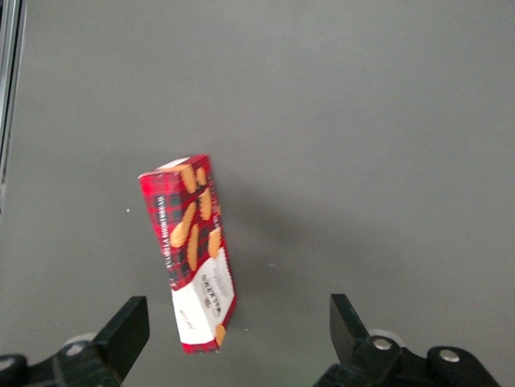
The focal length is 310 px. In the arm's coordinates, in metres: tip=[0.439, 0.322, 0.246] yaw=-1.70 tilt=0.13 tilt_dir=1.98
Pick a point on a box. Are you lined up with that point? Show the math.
Box: at (179, 193)
Where the gripper would land: (270, 194)
Offset right in the image: about -0.083 m
Offset up in the image: about 0.021 m
Image right, in the arm's axes = (cos(yaw), sin(yaw)) = (cos(-1.70), sin(-1.70)) = (-0.129, -0.992)
Image up, in the arm's axes = (-sin(yaw), cos(yaw)) = (0.992, -0.129)
Move = offset right * image right + offset up * image up = -0.083 * (-0.129, -0.992) + 0.021 * (0.992, -0.129) = (0.032, 0.080) m
Goal = tip + move = (0.439, 0.322) + (0.032, 0.080) = (0.471, 0.402) m
Length of the move = sqrt(0.032^2 + 0.080^2) = 0.086 m
Lined up (within 0.02 m)? 0.086 >= 0.02, so no
